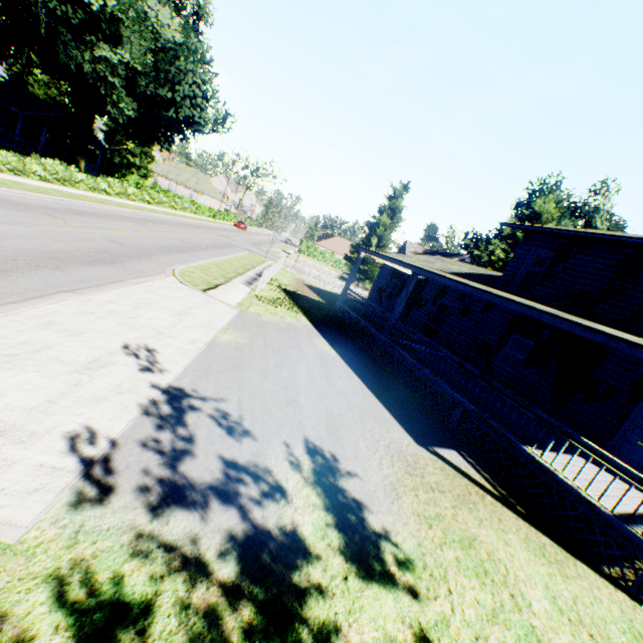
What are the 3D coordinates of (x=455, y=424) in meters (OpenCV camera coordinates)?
(4.29, 3.30, 10.29)

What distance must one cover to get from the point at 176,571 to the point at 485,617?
4091mm

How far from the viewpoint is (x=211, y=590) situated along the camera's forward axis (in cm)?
328

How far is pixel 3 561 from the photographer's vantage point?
2.78m

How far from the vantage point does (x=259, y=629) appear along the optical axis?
3141mm

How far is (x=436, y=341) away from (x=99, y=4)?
95.7ft

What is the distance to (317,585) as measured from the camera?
3.79 metres

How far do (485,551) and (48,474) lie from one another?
6.63m

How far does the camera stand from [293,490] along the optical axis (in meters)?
5.02

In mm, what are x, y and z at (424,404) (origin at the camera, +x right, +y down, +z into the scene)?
(3661, 2947, 11430)

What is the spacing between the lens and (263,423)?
20.8 feet

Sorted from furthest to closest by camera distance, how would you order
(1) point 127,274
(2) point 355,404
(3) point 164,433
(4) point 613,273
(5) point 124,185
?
(5) point 124,185 > (4) point 613,273 > (1) point 127,274 > (2) point 355,404 > (3) point 164,433

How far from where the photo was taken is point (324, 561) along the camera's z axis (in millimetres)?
4109

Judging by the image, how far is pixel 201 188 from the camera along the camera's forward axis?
75812mm

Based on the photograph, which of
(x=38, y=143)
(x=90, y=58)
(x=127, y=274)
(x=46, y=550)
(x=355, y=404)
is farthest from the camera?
(x=38, y=143)

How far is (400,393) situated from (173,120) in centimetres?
3263

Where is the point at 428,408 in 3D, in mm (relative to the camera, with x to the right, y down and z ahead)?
(3731, 3030, 11211)

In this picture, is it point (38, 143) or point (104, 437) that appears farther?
point (38, 143)

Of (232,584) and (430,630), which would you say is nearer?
(232,584)

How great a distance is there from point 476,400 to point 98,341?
36.6 feet

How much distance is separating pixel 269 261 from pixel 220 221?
3371cm

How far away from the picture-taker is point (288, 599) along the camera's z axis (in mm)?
3510
